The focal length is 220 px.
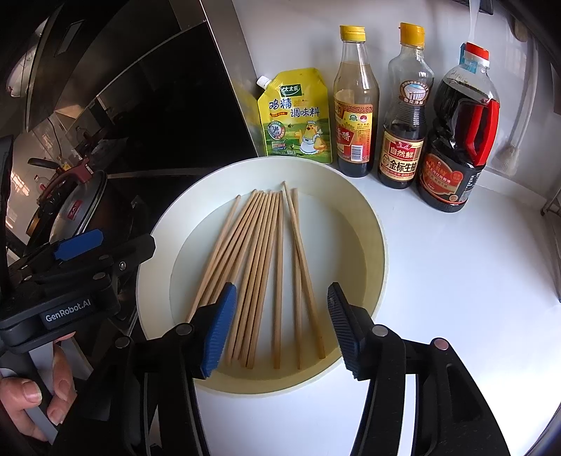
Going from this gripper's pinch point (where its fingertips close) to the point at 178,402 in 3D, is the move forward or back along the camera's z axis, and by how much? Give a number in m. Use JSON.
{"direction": "back", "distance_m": 0.088}

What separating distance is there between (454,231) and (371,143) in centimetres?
18.8

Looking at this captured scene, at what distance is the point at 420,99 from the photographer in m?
0.180

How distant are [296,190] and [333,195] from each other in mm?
60

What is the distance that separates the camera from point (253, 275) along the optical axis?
25.4cm

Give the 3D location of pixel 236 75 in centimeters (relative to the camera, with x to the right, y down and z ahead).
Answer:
(-6.9, -24.7, 25.3)

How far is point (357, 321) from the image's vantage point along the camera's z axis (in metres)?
0.081

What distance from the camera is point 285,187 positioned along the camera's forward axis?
312 mm

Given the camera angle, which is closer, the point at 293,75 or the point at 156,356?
the point at 156,356

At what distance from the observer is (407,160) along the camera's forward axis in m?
0.259

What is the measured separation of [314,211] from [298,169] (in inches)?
2.41

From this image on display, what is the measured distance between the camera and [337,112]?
0.261 meters

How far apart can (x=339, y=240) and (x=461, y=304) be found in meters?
0.194

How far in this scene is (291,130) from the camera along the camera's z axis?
34.7 cm

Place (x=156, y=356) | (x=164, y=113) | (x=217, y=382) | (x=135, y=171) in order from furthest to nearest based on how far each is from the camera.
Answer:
(x=135, y=171), (x=164, y=113), (x=217, y=382), (x=156, y=356)

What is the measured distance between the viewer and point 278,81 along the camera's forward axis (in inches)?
11.58

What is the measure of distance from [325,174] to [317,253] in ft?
0.324

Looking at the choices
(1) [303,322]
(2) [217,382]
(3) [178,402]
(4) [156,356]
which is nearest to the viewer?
(3) [178,402]

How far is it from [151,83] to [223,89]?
6.26 inches

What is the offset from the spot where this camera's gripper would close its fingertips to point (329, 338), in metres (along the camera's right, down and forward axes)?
(0.048, 0.067, 0.075)

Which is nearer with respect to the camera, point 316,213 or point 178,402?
point 178,402

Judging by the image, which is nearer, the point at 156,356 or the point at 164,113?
the point at 156,356

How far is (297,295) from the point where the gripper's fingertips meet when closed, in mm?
109

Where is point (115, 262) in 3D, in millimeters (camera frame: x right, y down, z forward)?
(-98, 14, 100)

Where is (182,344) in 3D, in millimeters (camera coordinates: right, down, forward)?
(-36, 39, 66)

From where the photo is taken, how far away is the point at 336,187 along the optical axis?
0.259 meters

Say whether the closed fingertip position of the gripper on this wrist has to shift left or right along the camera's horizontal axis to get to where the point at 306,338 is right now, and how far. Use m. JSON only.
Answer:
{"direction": "right", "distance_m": 0.024}
